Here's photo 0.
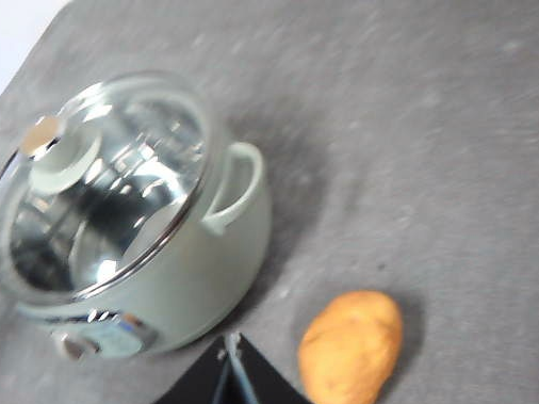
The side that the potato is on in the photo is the right.
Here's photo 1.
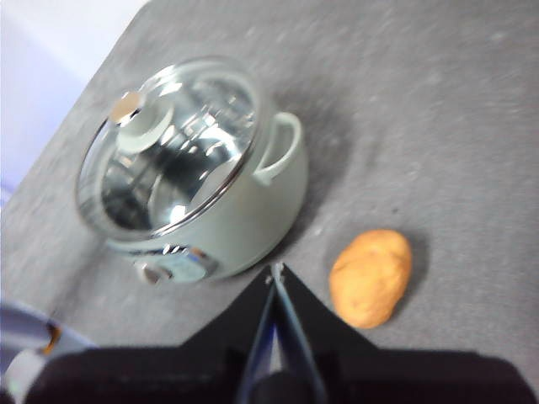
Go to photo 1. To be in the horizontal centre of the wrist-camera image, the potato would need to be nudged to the left.
